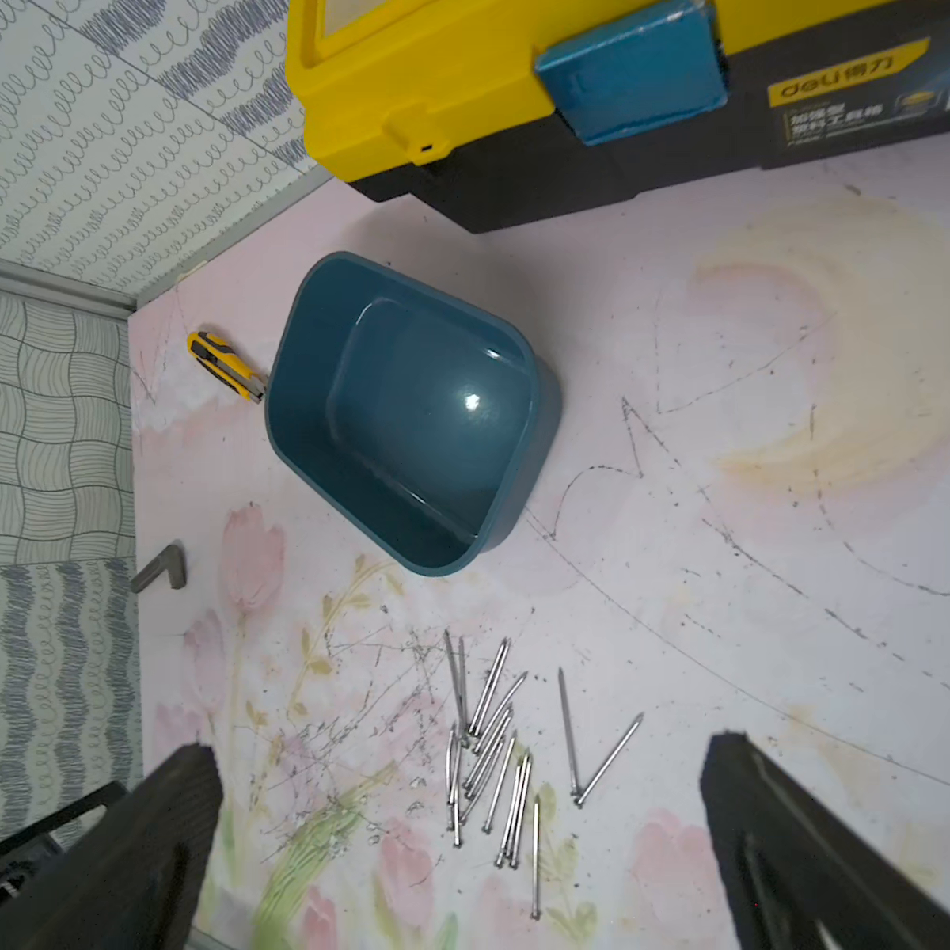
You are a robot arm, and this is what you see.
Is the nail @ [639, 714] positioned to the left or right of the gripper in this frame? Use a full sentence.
For alignment with the nail @ [639, 714], the direction of travel is right.
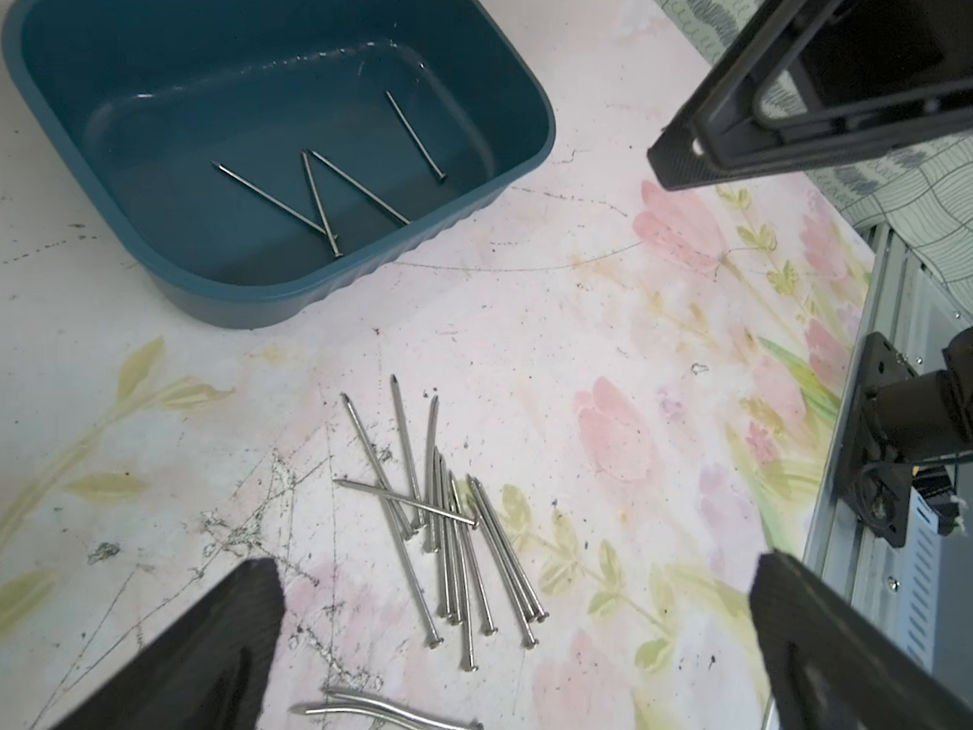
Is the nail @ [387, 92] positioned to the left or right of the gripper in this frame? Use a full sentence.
For alignment with the nail @ [387, 92], the direction of travel is left.
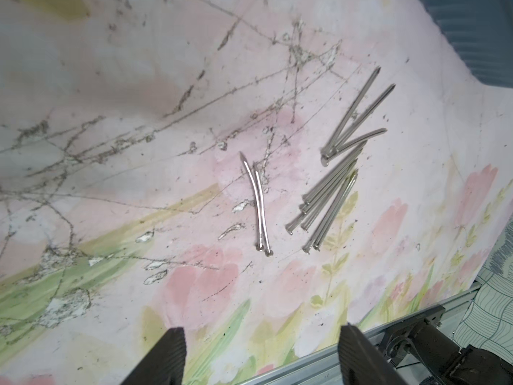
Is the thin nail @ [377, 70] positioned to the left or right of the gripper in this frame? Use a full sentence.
For alignment with the thin nail @ [377, 70], the direction of travel is right.
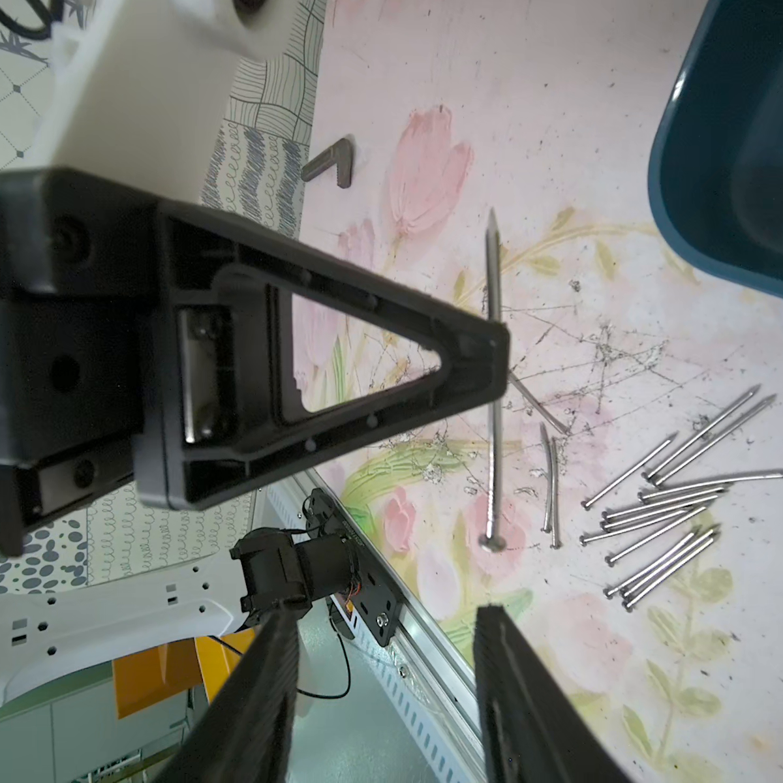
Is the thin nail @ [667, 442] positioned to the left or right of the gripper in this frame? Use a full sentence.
For alignment with the thin nail @ [667, 442], the direction of travel is right.
